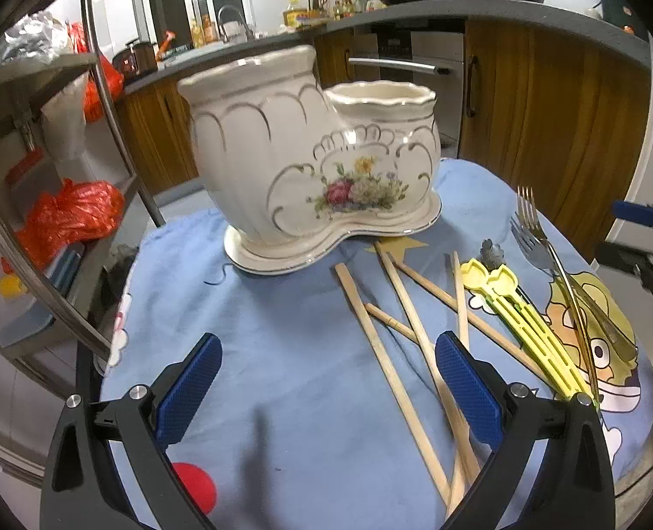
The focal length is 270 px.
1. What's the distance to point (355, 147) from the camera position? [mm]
147
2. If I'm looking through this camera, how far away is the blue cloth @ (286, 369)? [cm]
14.7
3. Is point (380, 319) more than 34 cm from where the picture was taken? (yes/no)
No.
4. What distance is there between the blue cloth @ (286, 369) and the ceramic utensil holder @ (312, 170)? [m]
0.115
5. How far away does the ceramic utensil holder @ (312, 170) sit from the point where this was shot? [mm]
141
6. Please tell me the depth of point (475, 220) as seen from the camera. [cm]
22.1
